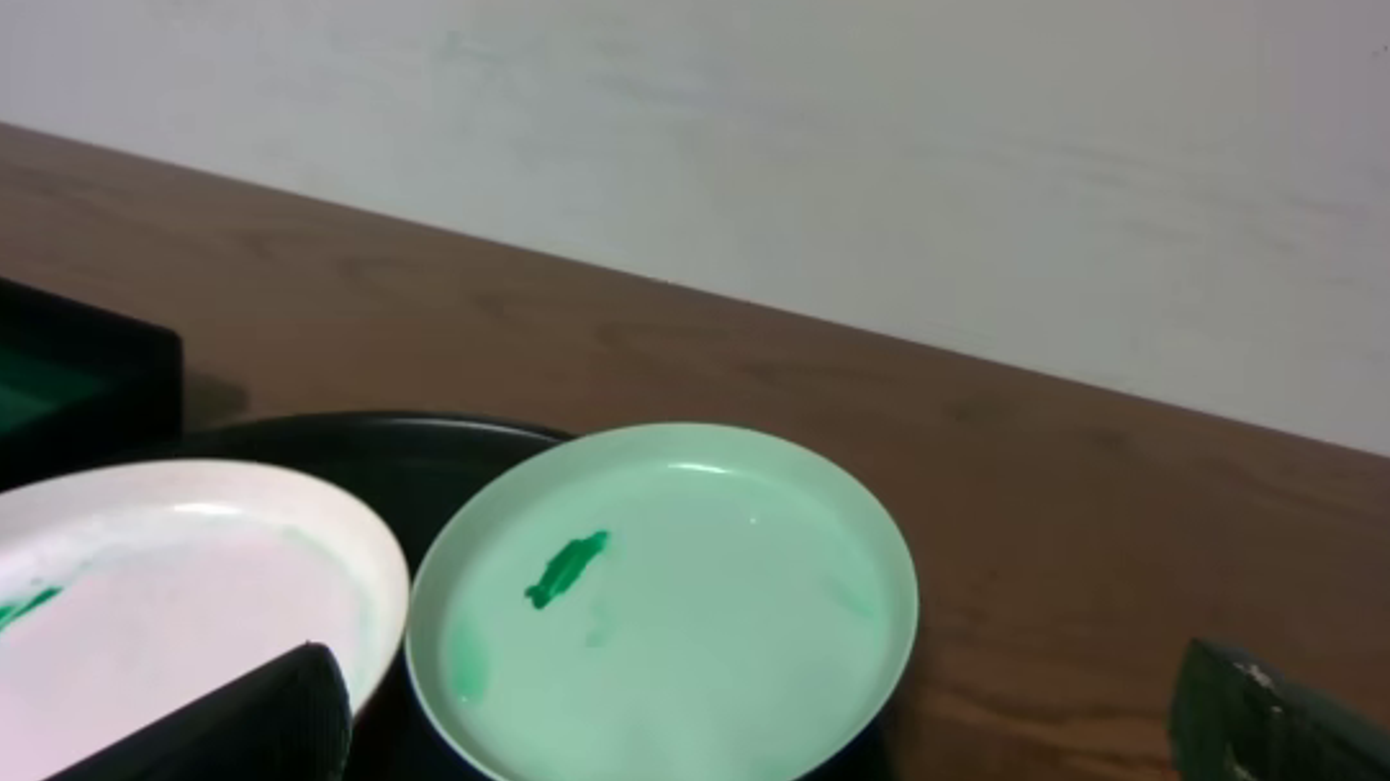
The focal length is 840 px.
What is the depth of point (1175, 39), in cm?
47.0
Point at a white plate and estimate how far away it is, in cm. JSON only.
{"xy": [129, 579], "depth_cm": 31.2}
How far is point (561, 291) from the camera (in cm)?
59.6
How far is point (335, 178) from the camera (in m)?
0.676
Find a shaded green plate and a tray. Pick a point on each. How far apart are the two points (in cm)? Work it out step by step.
Shaded green plate: at (661, 612), depth ~ 32.7 cm
Tray: at (409, 461), depth ~ 39.1 cm
Offset across the image ~ 13.6 cm
Depth offset = 39.1 - 32.7 = 6.4 cm
Distance = sqrt(offset across the image**2 + depth offset**2) = sqrt(13.6**2 + 6.4**2) = 15.0 cm
